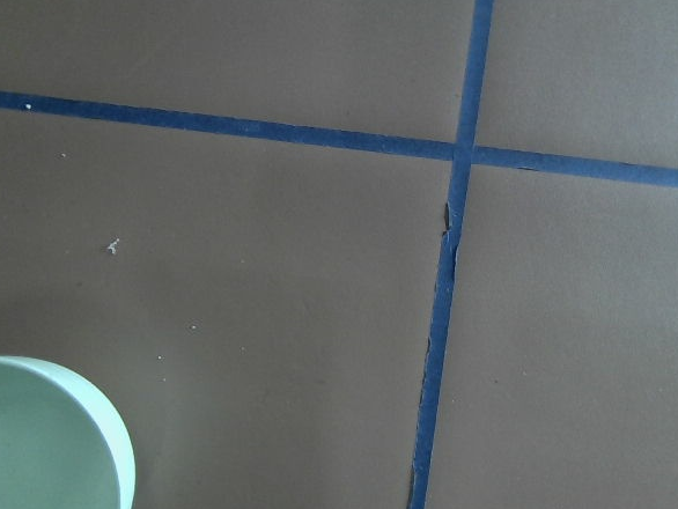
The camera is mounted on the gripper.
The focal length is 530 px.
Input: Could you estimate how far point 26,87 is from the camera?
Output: 31 cm.
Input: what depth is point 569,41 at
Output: 29 cm.
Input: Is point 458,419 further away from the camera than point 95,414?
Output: Yep.
